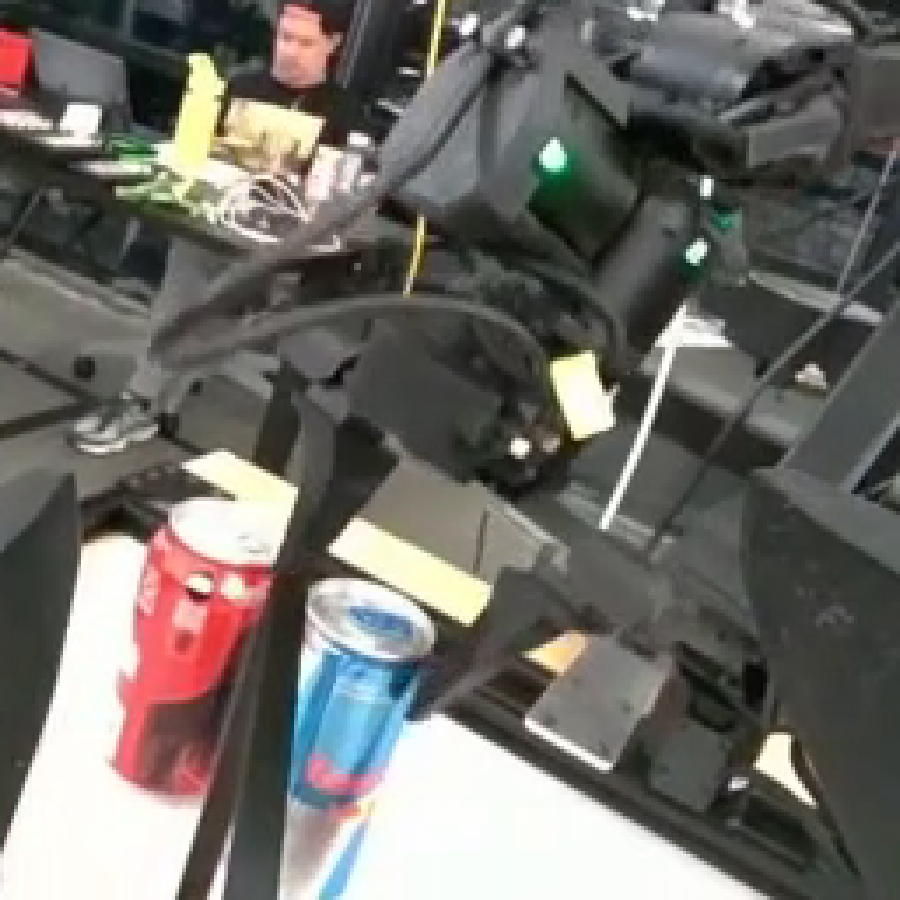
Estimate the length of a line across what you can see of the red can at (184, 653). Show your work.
Real span ≈ 12.9 cm
Opposite edges: (148, 785), (226, 501)
Apparent span = √((226 − 148)² + (785 − 501)²) = 295 px
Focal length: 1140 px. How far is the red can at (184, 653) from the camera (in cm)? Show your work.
Depth = focal length × real span ÷ apparent span = 1140 × 12.9 ÷ 295 = 49.9 cm
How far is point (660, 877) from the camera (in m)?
0.548
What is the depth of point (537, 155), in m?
0.357
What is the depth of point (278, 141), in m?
2.487
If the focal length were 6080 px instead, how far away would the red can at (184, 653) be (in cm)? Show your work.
Depth = focal length × real span ÷ apparent span = 6080 × 12.9 ÷ 295 = 265.9 cm
